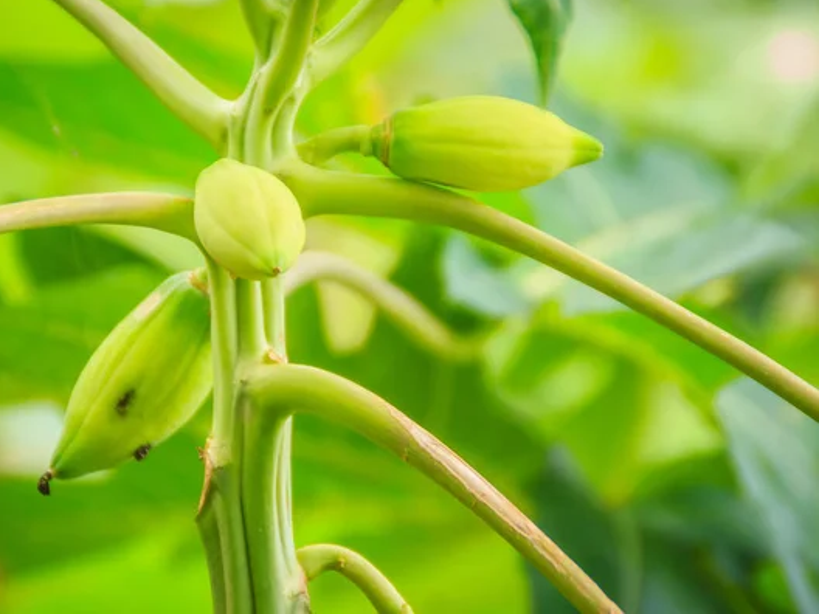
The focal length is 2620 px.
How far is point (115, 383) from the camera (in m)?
0.753
